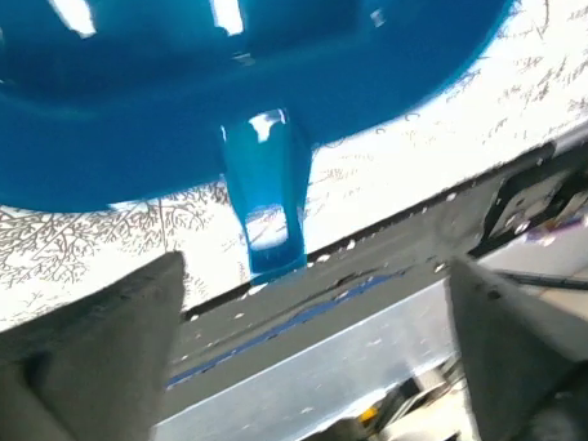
Is it the surface at (x=7, y=313) or the surface at (x=356, y=194) that's closer to the camera?
(1) the surface at (x=7, y=313) (2) the surface at (x=356, y=194)
1

How far is the surface at (x=7, y=313) to the surface at (x=292, y=41)?
(1) 6.9 cm (2) 22.8 cm (3) 12.6 cm
3

Give me the range from the camera to the surface at (x=31, y=306).
(1) 30.1 cm (2) 16.7 cm
2

What's the depth of the surface at (x=111, y=30) in this frame?
(1) 4.7 cm (2) 9.7 cm
2

If I'm looking through this camera, how far away is the surface at (x=292, y=41)?
(1) 7.7 cm (2) 11.4 cm
2

